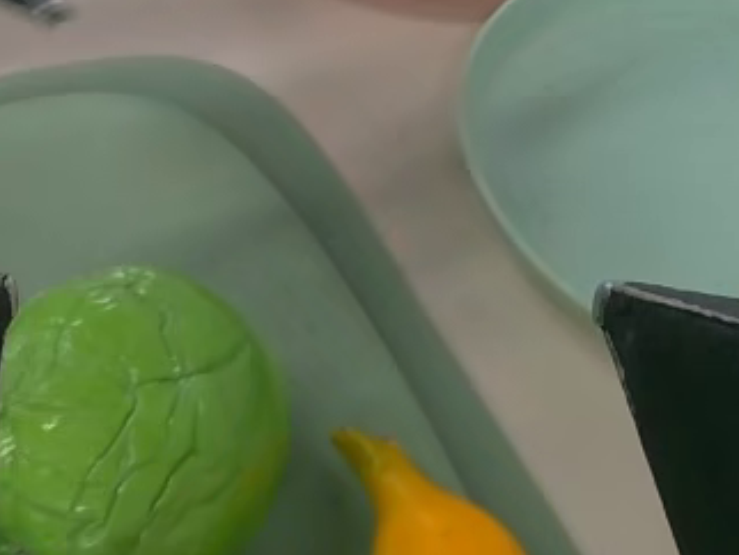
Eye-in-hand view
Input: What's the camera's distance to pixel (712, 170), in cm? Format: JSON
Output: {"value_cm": 30.4}
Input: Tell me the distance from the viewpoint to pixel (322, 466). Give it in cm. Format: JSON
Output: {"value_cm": 23.2}
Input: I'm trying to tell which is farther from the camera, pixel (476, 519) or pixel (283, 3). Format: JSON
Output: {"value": "pixel (283, 3)"}
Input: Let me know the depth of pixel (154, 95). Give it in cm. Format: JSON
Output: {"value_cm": 30.8}
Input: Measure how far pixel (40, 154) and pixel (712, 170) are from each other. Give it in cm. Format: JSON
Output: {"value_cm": 21.6}
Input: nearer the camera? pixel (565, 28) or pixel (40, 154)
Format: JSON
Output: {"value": "pixel (40, 154)"}
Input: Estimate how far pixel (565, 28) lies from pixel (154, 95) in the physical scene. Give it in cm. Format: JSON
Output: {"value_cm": 14.8}
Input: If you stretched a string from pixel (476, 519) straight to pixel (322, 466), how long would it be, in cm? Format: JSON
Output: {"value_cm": 4.6}
